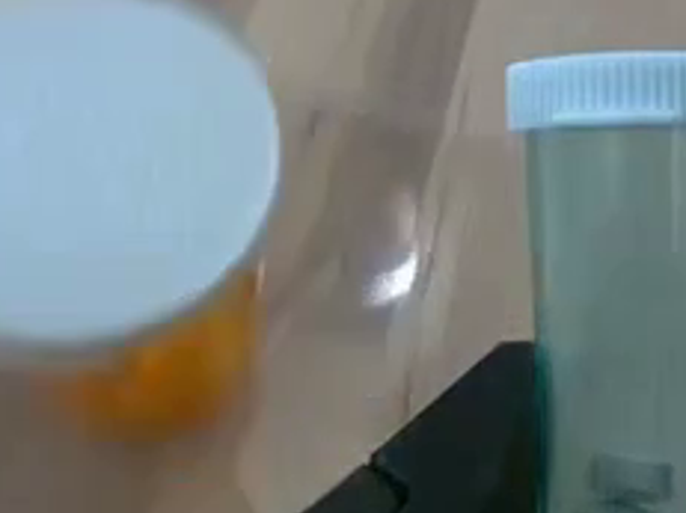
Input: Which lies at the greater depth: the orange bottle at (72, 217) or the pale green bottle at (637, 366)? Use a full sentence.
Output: Of the pair the orange bottle at (72, 217) and the pale green bottle at (637, 366), the one farther out is the orange bottle.
